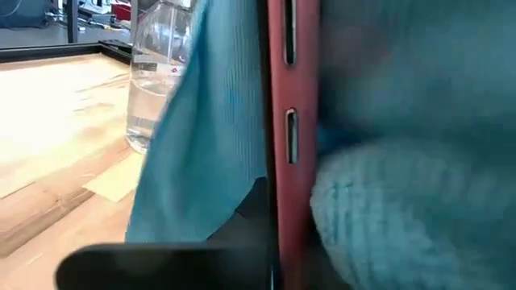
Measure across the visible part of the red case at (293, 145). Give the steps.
Physical size ~ 1.1 cm
Endpoints: (272, 145), (316, 145)
Size in the image = 316 - 272 = 44 px
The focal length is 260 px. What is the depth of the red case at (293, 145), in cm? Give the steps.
Distance from the camera = focal length * physical size / size in the image = 260 * 1.1 / 44 = 6.5 cm
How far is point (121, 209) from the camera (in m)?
0.276
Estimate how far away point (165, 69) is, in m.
0.321
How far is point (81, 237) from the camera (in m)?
0.236
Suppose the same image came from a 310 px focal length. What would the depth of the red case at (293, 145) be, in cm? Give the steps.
Distance from the camera = focal length * physical size / size in the image = 310 * 1.1 / 44 = 7.8 cm
